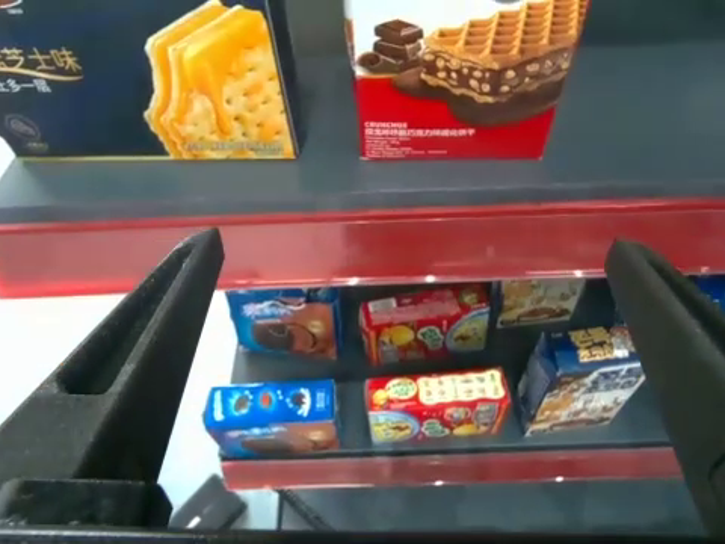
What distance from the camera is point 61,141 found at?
272 mm

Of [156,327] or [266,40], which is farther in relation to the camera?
[266,40]

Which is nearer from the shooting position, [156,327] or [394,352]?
[156,327]

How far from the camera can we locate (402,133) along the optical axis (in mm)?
250

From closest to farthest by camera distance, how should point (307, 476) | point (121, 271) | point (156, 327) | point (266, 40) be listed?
1. point (156, 327)
2. point (266, 40)
3. point (121, 271)
4. point (307, 476)

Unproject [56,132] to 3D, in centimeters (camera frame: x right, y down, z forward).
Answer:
(-16.4, -7.5, 26.8)

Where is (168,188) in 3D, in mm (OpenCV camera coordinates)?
(-102, -44, 263)

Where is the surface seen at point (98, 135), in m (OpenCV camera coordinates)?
(-0.141, -0.073, 0.267)

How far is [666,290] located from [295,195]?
0.617 feet

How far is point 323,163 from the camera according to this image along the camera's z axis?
266mm

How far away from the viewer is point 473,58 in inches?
8.45

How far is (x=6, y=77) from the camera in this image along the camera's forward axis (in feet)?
0.80

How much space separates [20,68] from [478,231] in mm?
234

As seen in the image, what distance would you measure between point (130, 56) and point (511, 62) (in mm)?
172

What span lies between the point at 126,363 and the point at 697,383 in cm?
9.8

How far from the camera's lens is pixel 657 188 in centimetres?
24.2

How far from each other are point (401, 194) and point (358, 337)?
0.42 metres

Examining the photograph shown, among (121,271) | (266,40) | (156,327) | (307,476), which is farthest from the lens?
(307,476)

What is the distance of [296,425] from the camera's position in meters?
0.51

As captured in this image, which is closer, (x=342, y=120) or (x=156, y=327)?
(x=156, y=327)

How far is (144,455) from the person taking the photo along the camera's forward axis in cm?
8.5

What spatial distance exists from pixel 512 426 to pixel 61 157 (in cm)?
50.2

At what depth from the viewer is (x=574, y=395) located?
1.609 feet
